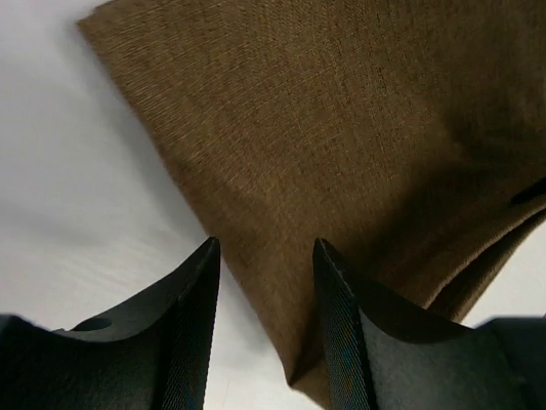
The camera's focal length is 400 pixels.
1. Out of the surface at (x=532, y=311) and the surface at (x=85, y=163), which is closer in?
surface at (x=85, y=163)
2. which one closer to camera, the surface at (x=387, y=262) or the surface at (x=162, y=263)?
surface at (x=162, y=263)
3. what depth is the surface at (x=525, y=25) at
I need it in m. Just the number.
0.216
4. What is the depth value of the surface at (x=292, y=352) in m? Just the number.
0.210
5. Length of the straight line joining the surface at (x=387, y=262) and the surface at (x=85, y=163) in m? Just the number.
0.156
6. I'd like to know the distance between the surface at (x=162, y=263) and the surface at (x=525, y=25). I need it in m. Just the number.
0.228
